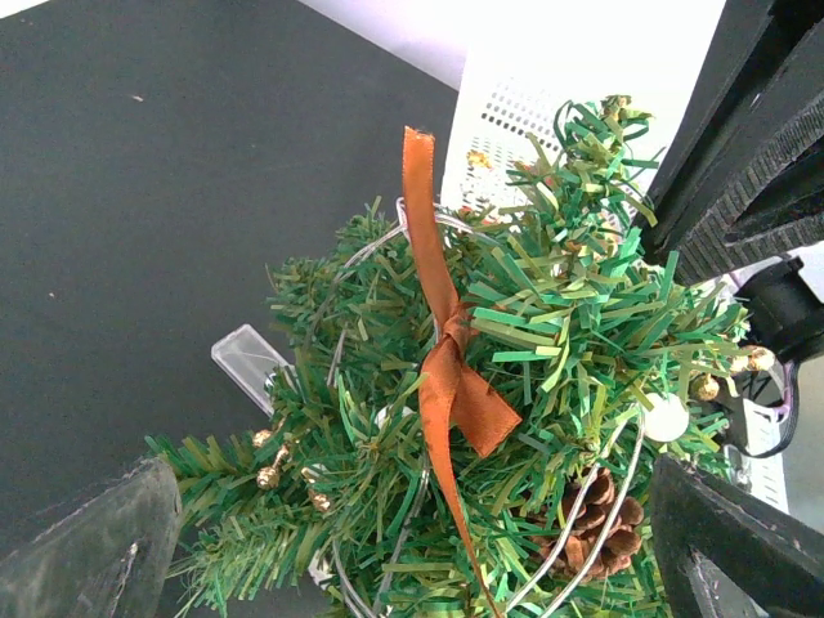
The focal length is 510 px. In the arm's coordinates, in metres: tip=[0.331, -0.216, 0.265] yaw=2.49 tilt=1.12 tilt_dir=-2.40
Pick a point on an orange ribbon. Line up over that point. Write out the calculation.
Orange ribbon: at (453, 393)
Spot straight below the gripper: (348, 551)
Error right in the picture ≈ 0.012 m
Error up in the picture ≈ 0.028 m
Picture right, in the arm's axes = (cos(yaw), sin(yaw)) = (cos(2.49), sin(2.49)) = (-0.795, 0.606)
Picture up, in the arm's axes = (-sin(yaw), cos(yaw)) = (-0.606, -0.795)
Move = error right × picture right + error up × picture up = 0.012 × (-0.795, 0.606) + 0.028 × (-0.606, -0.795) = (-0.027, -0.015) m
Target = tip + move = (0.331, -0.216) + (-0.027, -0.015) = (0.304, -0.231) m
Length of the move = √((-0.027)² + (-0.015)²) = 0.031 m
Lined up to begin with (within 0.02 m)? 0.031 ≥ 0.02, so no
